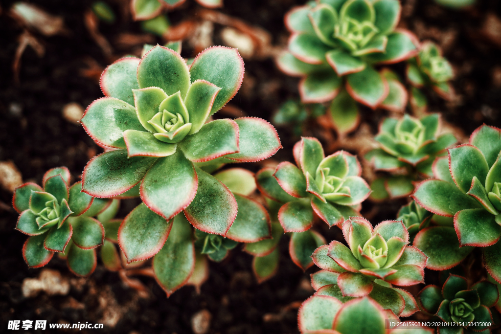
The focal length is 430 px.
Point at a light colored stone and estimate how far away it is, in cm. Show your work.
Location: (46, 284)
Opposite edges: (21, 287), (68, 281)
Size in the image = √((68 − 21)² + (287 − 281)²) = 47 px
Real size ≈ 2.3 cm
Depth = focal length × real size ÷ size in the image = 430 × 2.3 ÷ 47 = 21.0 cm
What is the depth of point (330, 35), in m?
0.23
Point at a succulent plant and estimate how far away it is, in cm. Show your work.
Location: (175, 153)
Opposite edges: (165, 47), (185, 282)
Size in the image = √((185 − 165)² + (282 − 47)²) = 236 px
Real size ≈ 9.2 cm
Depth = focal length × real size ÷ size in the image = 430 × 9.2 ÷ 236 = 16.8 cm
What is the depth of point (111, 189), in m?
0.16
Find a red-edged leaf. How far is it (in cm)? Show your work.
Location: (175, 257)
Opposite edges: (167, 295), (184, 216)
Size in the image = √((184 − 167)² + (295 − 216)²) = 81 px
Real size ≈ 3.5 cm
Depth = focal length × real size ÷ size in the image = 430 × 3.5 ÷ 81 = 18.6 cm
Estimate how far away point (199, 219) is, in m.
0.17
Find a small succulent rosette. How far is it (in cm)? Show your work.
Location: (312, 193)
Opposite edges: (291, 257), (338, 151)
Size in the image = √((338 − 291)² + (257 − 151)²) = 116 px
Real size ≈ 5.0 cm
Depth = focal length × real size ÷ size in the image = 430 × 5.0 ÷ 116 = 18.5 cm
